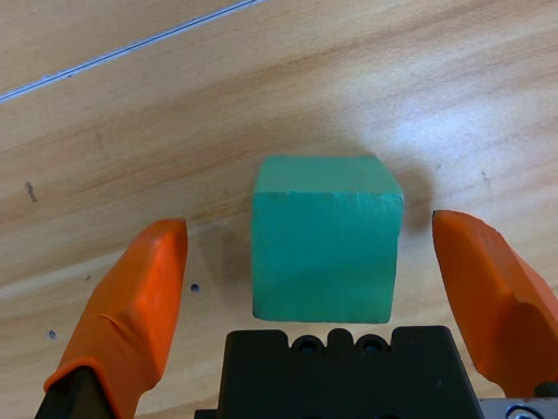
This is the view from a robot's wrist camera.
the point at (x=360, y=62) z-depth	13.9 cm.
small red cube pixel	Small red cube not found.
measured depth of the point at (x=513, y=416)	6.8 cm.
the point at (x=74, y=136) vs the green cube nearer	The green cube.
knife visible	No.
